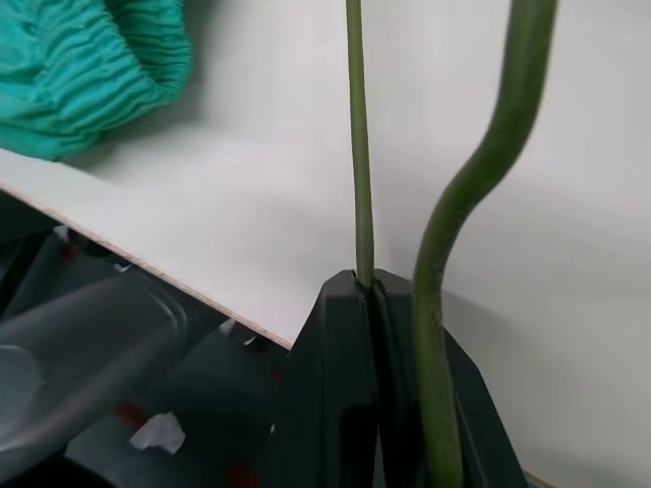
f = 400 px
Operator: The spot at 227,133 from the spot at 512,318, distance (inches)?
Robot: About 3.8 in.
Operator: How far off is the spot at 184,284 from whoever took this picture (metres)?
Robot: It's roughly 0.124 m from the lens.
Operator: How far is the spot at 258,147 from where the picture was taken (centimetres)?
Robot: Roughly 12.1 cm from the viewpoint.
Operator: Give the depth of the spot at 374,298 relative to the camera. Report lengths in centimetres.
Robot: The camera is 8.0 cm from the spot at 374,298.
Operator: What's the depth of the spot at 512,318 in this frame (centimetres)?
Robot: 10.7 cm.
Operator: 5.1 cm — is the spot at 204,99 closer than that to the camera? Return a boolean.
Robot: false
